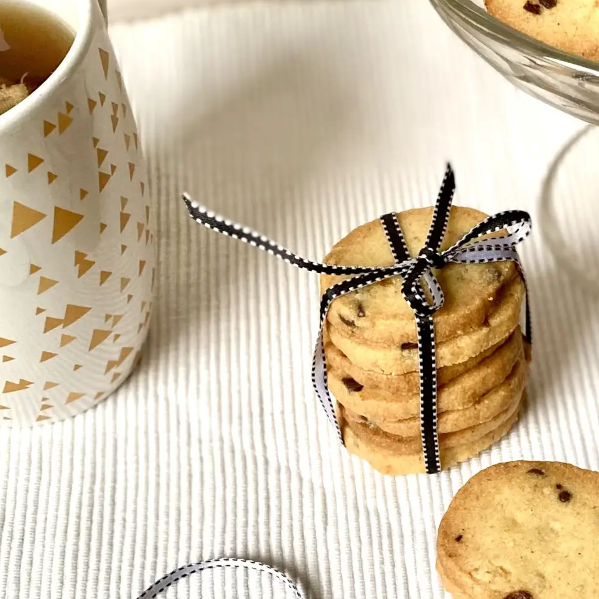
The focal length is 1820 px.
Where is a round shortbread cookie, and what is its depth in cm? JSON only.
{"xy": [553, 557], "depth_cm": 41.4}
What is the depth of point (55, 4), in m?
0.465
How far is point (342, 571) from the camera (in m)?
0.461
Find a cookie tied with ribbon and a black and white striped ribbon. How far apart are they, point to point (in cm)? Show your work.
Cookie tied with ribbon: at (417, 331), depth ~ 44.6 cm
Black and white striped ribbon: at (412, 286), depth ~ 44.8 cm
Difference across the image ~ 1.1 cm
Depth difference = 44.8 - 44.6 = 0.2 cm
Distance = sqrt(difference across the image**2 + depth difference**2) = sqrt(1.1**2 + 0.2**2) = 1.1 cm
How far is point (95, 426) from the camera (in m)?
0.493
